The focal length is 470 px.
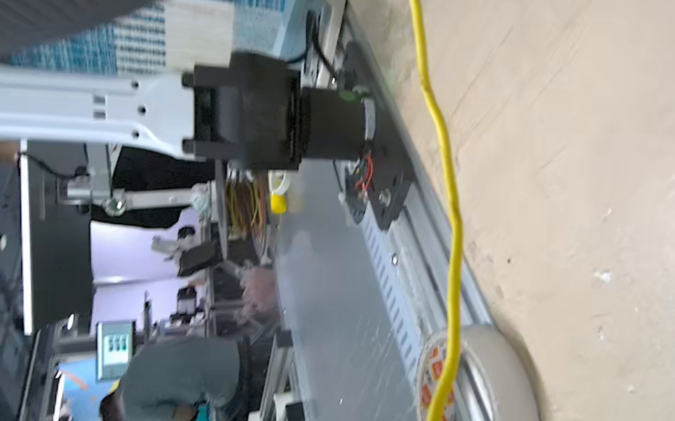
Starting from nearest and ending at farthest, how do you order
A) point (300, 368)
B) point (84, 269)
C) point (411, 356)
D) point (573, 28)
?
1. point (573, 28)
2. point (411, 356)
3. point (300, 368)
4. point (84, 269)

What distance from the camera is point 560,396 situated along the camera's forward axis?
211mm

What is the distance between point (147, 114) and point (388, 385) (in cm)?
28.5

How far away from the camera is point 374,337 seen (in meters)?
0.448

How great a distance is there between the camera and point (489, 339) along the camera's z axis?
25.0 centimetres

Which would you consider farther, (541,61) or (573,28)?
(541,61)

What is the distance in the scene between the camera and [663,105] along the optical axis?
15.6cm

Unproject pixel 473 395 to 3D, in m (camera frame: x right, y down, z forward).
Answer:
(0.088, 0.111, 0.290)

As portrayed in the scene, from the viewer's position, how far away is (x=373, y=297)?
0.449 metres

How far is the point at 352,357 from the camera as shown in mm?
513

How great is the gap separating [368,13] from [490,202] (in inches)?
10.75

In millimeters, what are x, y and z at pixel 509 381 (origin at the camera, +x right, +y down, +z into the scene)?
(90, 83, 231)

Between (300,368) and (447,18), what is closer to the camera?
(447,18)

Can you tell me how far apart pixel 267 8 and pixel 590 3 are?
57.6cm

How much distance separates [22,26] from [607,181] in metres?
0.202

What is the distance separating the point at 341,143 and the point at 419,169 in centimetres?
9.1

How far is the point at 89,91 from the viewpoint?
0.397 m

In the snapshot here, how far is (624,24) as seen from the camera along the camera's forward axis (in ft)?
0.568

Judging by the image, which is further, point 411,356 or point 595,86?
point 411,356

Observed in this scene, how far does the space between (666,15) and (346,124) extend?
0.290 m

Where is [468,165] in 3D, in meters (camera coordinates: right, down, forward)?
(0.085, -0.026, 0.289)

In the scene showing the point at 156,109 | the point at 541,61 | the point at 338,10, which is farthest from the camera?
the point at 338,10

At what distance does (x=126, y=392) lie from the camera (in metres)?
2.786
